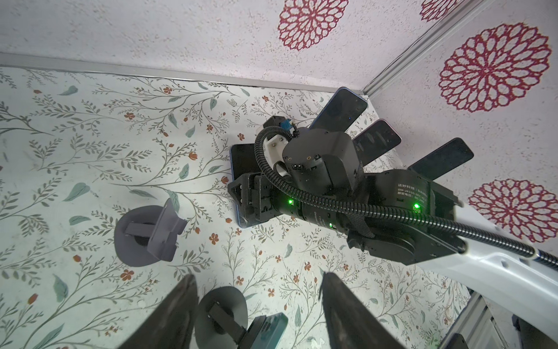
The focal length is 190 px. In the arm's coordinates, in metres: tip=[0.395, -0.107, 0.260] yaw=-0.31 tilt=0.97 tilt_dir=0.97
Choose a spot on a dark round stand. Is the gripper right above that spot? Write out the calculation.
Dark round stand: pixel (208, 302)
Going straight down, the gripper lands at: (195, 277)
Offset right in the picture ≈ 0.024 m
Offset up in the picture ≈ -0.031 m
Picture right, in the arm's axes = (cos(yaw), sin(yaw)) = (cos(-0.31), sin(-0.31)) = (0.952, -0.305)
Picture up, in the arm's axes = (-sin(yaw), cos(yaw)) = (0.305, 0.952)
Move = offset right × picture right + offset up × picture up = 0.024 × (0.952, -0.305) + (-0.031) × (0.305, 0.952) = (0.013, -0.037) m
New position = tip + move = (0.395, -0.107) + (0.013, -0.037) = (0.408, -0.144) m
Distance to move = √(0.013² + (-0.037)²) = 0.039 m
Lined up (within 0.02 m)? 0.039 ≥ 0.02, so no
